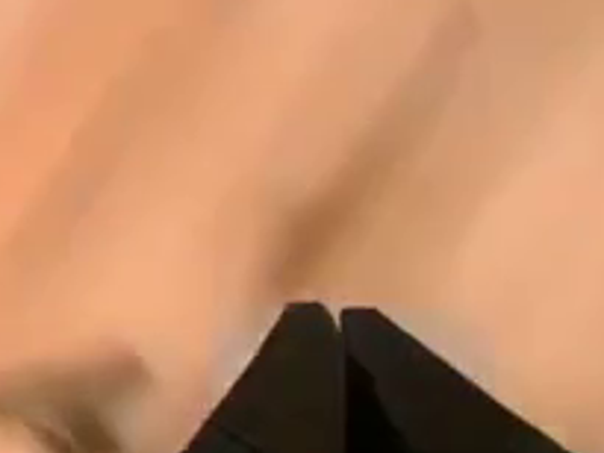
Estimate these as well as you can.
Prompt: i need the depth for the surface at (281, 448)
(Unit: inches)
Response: approximately 2.8 in

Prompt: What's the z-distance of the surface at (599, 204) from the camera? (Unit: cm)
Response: approximately 34.5 cm

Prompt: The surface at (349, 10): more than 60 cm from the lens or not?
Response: no

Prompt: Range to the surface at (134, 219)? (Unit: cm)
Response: approximately 34.6 cm

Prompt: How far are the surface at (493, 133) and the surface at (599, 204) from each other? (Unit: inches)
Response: approximately 1.8 in

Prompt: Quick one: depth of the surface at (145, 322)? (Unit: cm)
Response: approximately 35.0 cm

